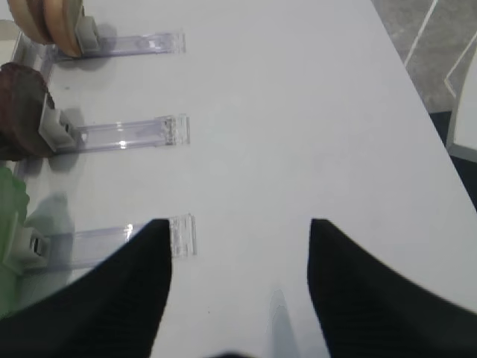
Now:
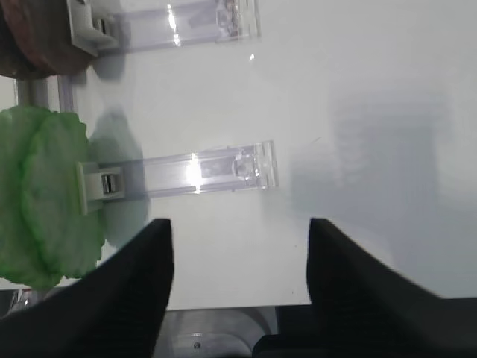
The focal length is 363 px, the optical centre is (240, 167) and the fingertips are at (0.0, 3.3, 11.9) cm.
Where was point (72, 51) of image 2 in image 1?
[37, 138]
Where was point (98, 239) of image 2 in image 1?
[9, 307]
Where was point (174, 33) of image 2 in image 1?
[122, 139]
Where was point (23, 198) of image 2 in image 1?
out of view
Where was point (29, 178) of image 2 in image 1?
out of view
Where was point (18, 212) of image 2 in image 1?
out of view
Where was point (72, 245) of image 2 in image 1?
out of view
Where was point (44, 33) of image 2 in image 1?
[20, 113]
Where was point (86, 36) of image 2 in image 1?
[51, 133]
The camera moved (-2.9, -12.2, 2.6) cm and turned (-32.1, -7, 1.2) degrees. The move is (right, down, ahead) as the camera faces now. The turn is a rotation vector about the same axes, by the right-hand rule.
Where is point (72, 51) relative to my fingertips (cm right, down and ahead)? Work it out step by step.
Match in image 1: (37, 138)
Lens distortion: small
With the camera's turn undone = (37, 138) rotated by (32.1, 7, -1.2) degrees = (52, -87)
Shift in y = -87 - 51 = -138 px
Pixels from centre = -87 - 167 = -254 px
Depth = (focal length * move down - pixels from centre * move ahead) / shift = (363 * (-12.2) - (-254) * 2.6) / (-138) = (-4428.6 - (-660.4)) / (-138) = -3768.2 / (-138) = 27.3 cm
Right of the camera ≈ -12.5 cm
Down from the camera ≈ -8.6 cm
Offset = (right, down, depth) - fingertips = (-12.5, -8.6, 27.3) - (0.0, 3.3, 11.9) = (-12.5, -11.9, 15.4) cm
Between the fingers? no
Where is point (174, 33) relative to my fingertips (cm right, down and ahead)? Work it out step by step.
Match in image 1: (122, 139)
Lens distortion: small
With the camera's turn undone = (122, 139) rotated by (32.1, 7, -1.2) degrees = (146, -93)
Shift in y = -93 - 33 = -126 px
Pixels from centre = -93 - 167 = -260 px
Depth = (focal length * move down - pixels from centre * move ahead) / shift = (363 * (-12.2) - (-260) * 2.6) / (-126) = (-4428.6 - (-676)) / (-126) = -3752.6 / (-126) = 29.8 cm
Right of the camera = (x - centre x) * depth / focal length = (174 - 240) * 29.8 / 363 = -5.4 cm
Down from the camera = (y - centre y) * depth / focal length = (33 - 167) * 29.8 / 363 = -11.0 cm
Offset = (right, down, depth) - fingertips = (-5.4, -11.0, 29.8) - (0.0, 3.3, 11.9) = (-5.4, -14.3, 17.9) cm
Between the fingers? no
